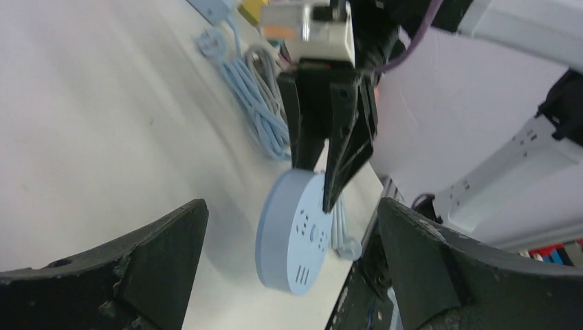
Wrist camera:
Query: Could you estimate how far the point at (x=348, y=144) is from the camera?
Result: 277 mm.
Query: I need to know if the point at (x=490, y=299) is closer than 100 mm to the camera. True or false?
Result: True.
Query: How far does the camera sit from the point at (x=136, y=250)?
Result: 83 mm.
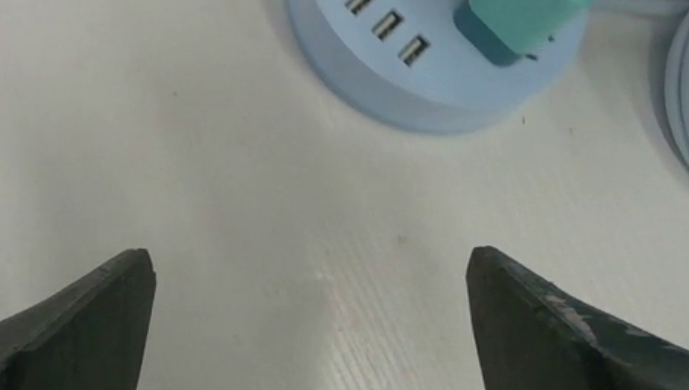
Query: Could you estimate how far the point at (x=91, y=292) is from the camera?
Result: 111 mm.
Query: I need to know if the point at (x=26, y=237) is closer than 110 mm to the camera. True or false?
Result: False.
Query: How far does the camera sit from the point at (x=453, y=106)?
Result: 216 mm.
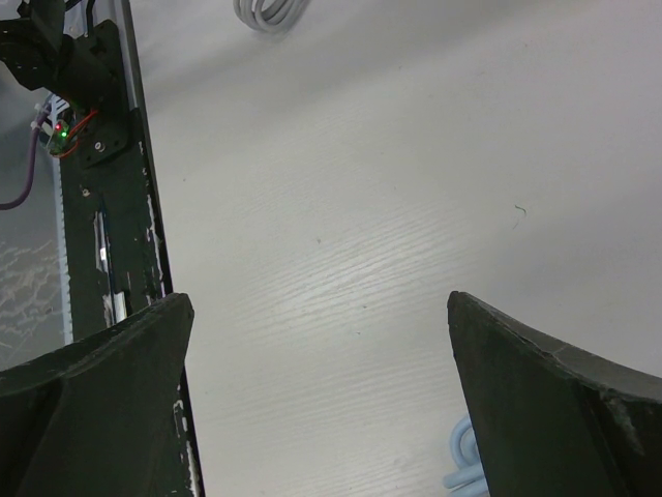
Query: Could you estimate how far the point at (x=38, y=351) is from the camera?
Result: 452 mm.
Query: I need to know if the point at (x=559, y=352) is closer than 200 mm to the camera. True or false?
Result: True.
Query: How far does the camera sit from the point at (x=12, y=343)?
Result: 468 mm.
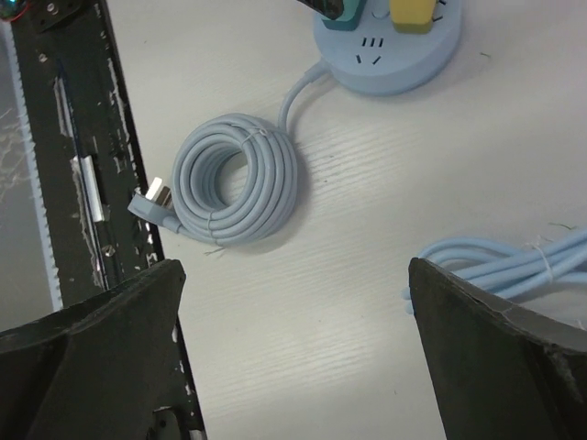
Query: Could you estimate how far the point at (x=8, y=410) is from the camera?
Result: 62 mm.
Query: I need to know if the point at (x=491, y=176) is closer than 100 mm to the camera. True or false?
Result: False.
Query: How far does the camera sit from the point at (x=2, y=258)?
Result: 417 mm.
